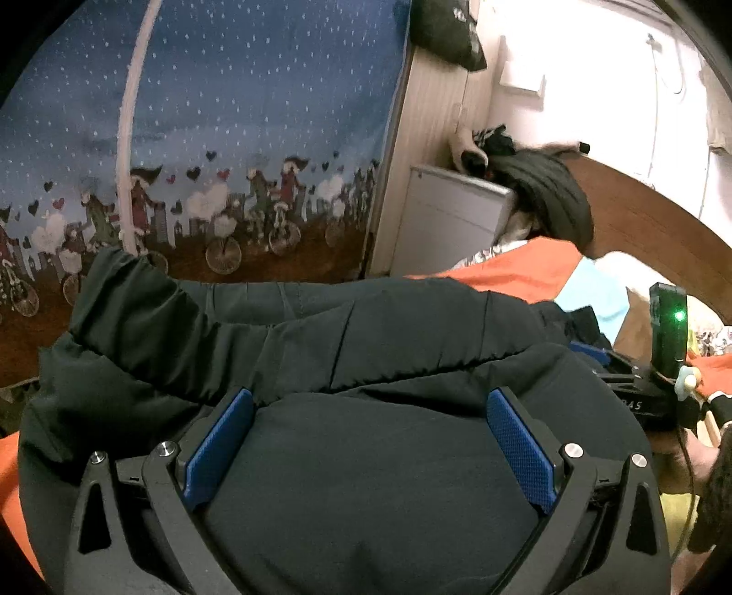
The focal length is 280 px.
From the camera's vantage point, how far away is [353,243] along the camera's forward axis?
968 mm

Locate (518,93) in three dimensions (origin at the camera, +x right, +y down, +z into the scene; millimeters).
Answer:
(807, -1168, 1026)

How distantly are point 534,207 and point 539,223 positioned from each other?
6.4 centimetres

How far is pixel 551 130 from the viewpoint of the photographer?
99.1cm

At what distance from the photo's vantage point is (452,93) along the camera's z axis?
0.911 meters

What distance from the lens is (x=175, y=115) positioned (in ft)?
1.127

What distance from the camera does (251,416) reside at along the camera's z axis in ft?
0.348

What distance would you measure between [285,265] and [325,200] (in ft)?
0.711

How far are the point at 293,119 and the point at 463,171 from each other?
61.0cm

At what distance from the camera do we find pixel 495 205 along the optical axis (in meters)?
0.799

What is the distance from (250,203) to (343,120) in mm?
347

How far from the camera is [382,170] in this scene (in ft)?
3.028

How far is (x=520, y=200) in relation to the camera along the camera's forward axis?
0.799 metres

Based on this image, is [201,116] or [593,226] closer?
[201,116]

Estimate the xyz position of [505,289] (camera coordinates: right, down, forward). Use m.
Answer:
(0.228, -0.032, 0.434)

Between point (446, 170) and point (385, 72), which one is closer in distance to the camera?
point (385, 72)

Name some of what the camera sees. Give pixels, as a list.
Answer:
- wooden headboard (650,220)
- black padded jacket (320,330)

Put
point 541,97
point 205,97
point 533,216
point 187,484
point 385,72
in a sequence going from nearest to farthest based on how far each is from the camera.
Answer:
point 187,484 → point 205,97 → point 385,72 → point 533,216 → point 541,97
